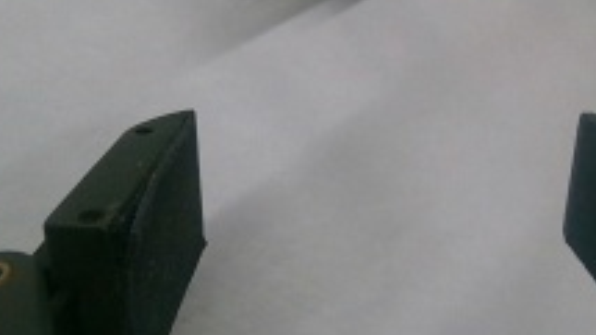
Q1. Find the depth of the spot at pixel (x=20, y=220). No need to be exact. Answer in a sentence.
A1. In camera coordinates, the spot at pixel (x=20, y=220) has a depth of 121 millimetres.

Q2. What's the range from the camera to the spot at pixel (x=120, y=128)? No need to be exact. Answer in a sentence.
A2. The spot at pixel (x=120, y=128) is at a depth of 134 millimetres.

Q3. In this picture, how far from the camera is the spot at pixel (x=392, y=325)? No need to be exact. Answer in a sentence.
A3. The depth of the spot at pixel (x=392, y=325) is 131 millimetres.

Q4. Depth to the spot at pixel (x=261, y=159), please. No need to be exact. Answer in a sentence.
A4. Seen from the camera, the spot at pixel (x=261, y=159) lies at a depth of 140 millimetres.

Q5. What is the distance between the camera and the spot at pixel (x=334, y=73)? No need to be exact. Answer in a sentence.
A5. The spot at pixel (x=334, y=73) has a depth from the camera of 156 millimetres.

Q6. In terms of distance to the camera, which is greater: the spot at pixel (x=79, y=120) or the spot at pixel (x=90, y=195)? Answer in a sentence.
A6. Measured from the camera, the farther of the spot at pixel (x=79, y=120) and the spot at pixel (x=90, y=195) is the spot at pixel (x=79, y=120).

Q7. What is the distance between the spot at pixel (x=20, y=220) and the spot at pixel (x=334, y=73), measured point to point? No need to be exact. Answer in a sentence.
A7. The spot at pixel (x=334, y=73) lies at a distance from the spot at pixel (x=20, y=220) of about 81 millimetres.

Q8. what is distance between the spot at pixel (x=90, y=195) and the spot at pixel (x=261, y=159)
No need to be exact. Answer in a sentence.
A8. A straight line from the spot at pixel (x=90, y=195) to the spot at pixel (x=261, y=159) would be 66 millimetres long.

